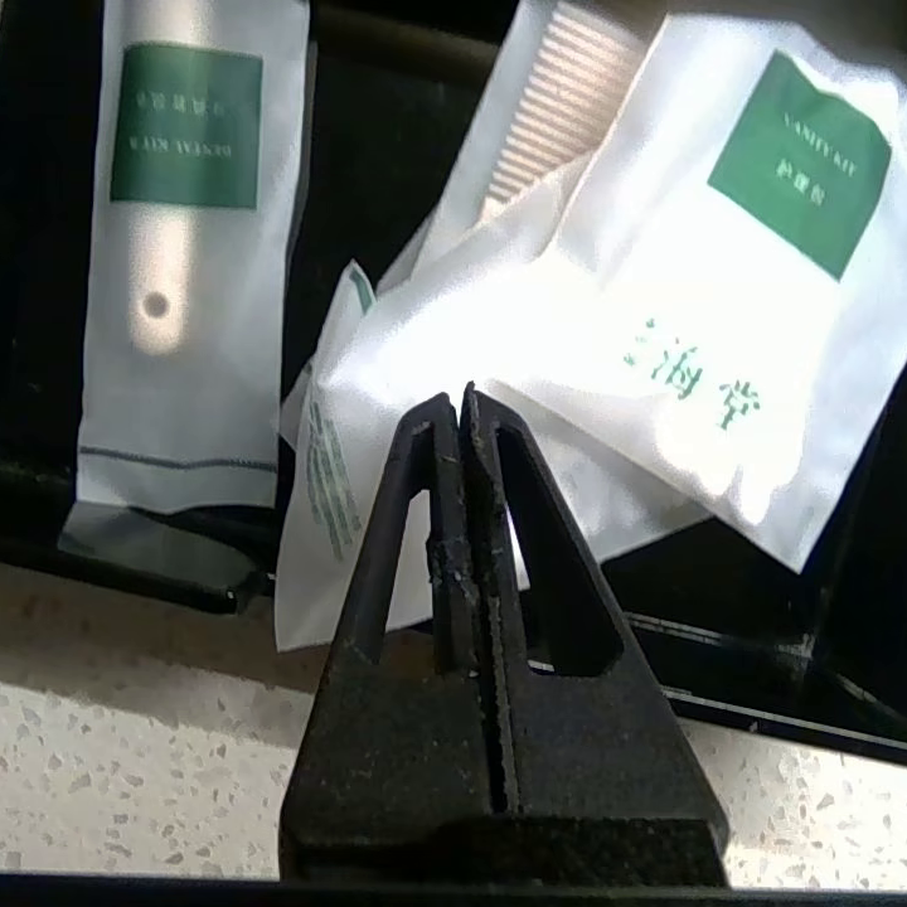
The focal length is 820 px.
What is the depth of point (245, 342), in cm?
16.0
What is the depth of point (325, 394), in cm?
13.9
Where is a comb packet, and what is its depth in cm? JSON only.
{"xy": [561, 101], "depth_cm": 14.8}
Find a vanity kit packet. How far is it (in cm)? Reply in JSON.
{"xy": [717, 276], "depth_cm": 14.3}
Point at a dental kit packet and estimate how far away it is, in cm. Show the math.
Pixel: (182, 252)
Edge pixels: (92, 248), (285, 259)
Apparent size = √((285 − 92)² + (259 − 248)²) = 193 px
Physical size ≈ 3.6 cm
Depth = focal length × physical size / apparent size = 820 × 3.6 / 193 = 15.3 cm
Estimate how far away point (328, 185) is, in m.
0.165
